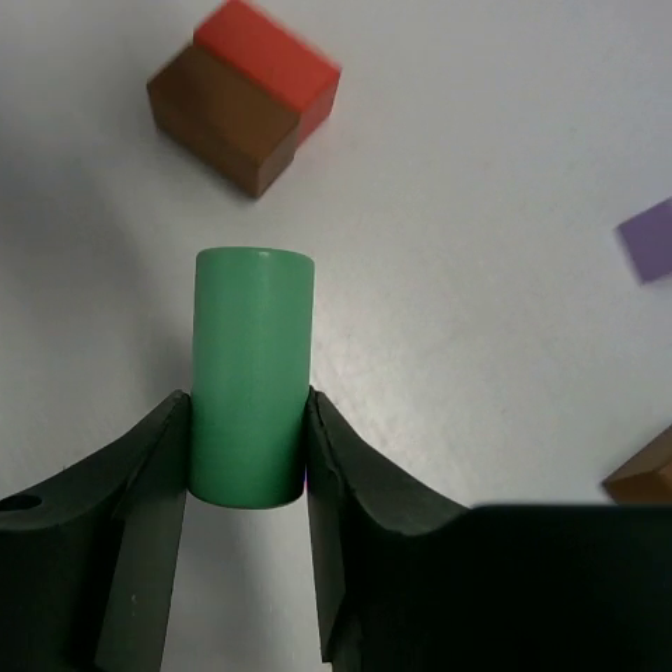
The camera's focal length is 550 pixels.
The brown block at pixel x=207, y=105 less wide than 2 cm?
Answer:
No.
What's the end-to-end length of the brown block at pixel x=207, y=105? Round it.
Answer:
6 cm.
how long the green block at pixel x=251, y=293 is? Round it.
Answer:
6 cm.
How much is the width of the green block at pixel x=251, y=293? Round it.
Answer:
3 cm.
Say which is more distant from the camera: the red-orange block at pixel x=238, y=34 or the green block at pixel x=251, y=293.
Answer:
The red-orange block.
